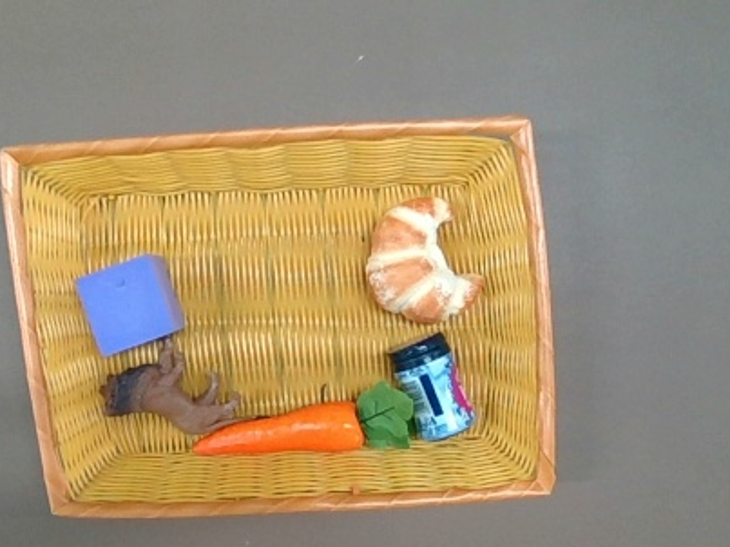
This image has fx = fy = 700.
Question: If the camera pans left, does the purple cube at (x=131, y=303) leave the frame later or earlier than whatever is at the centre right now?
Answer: later

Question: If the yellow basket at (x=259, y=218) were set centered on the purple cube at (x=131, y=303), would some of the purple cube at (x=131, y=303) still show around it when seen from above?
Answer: no

